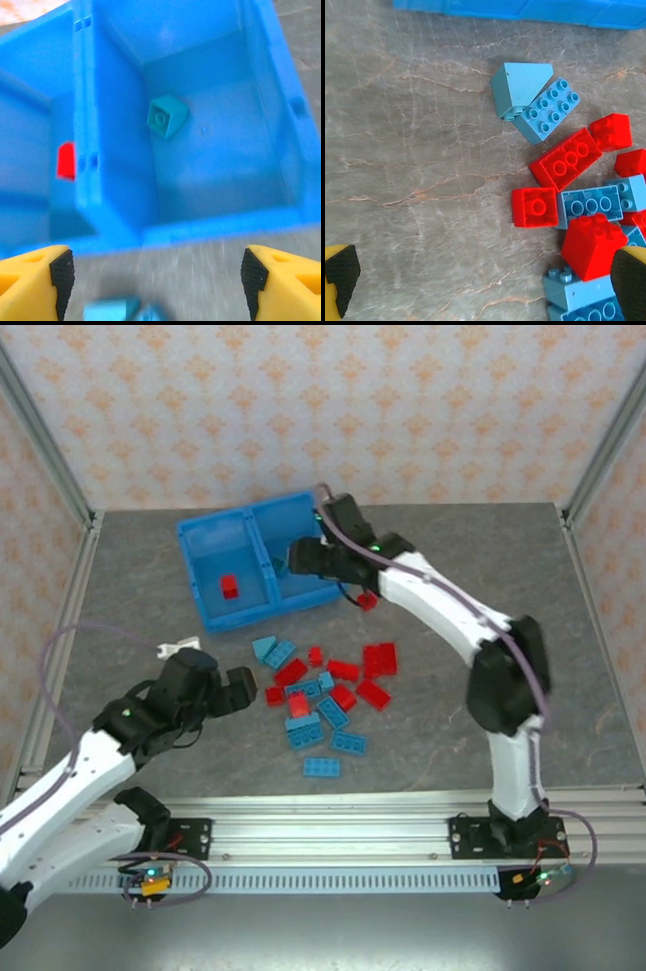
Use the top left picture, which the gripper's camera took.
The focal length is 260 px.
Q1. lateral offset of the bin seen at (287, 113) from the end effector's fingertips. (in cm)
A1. right by 8.2 cm

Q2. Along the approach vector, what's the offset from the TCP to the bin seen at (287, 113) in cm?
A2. 9.0 cm

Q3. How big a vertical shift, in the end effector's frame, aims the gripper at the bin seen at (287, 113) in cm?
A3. up by 2.7 cm

